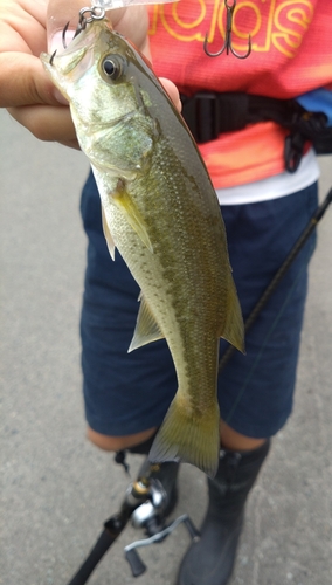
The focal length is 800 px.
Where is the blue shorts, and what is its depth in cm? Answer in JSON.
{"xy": [151, 365], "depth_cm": 115.0}
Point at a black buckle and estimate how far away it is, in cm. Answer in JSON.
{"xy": [201, 116], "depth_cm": 100.1}
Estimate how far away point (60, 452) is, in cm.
145.3
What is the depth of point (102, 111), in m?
0.767
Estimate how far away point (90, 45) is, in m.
0.755
